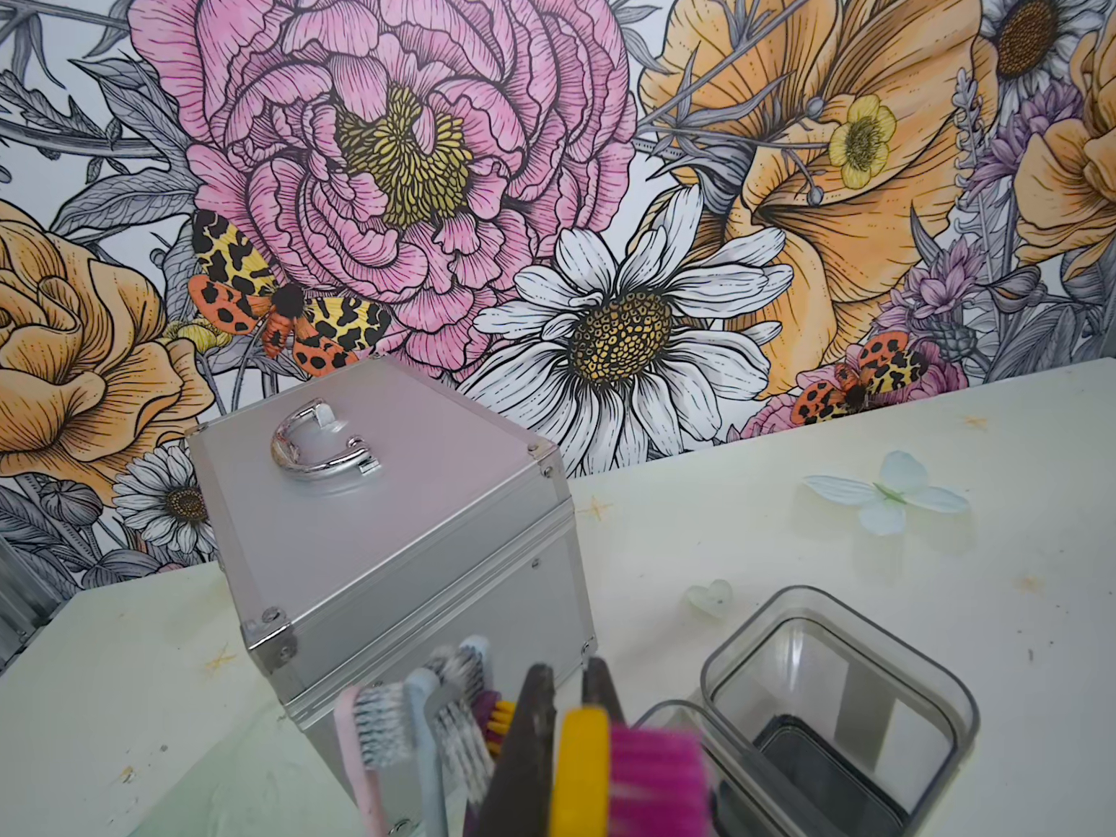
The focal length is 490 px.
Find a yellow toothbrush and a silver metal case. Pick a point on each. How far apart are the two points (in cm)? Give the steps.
Yellow toothbrush: pixel (581, 779), depth ≈ 6.4 cm
Silver metal case: pixel (385, 524), depth ≈ 23.1 cm
Gap in the image plane ≈ 8.9 cm
Depth gap = 23.1 - 6.4 = 16.7 cm
Total distance = √(gap in the image plane² + depth gap²) = √(8.9² + 16.7²) = 18.9 cm
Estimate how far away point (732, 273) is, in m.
0.451
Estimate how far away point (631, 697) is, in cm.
30.9
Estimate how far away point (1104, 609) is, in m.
0.306
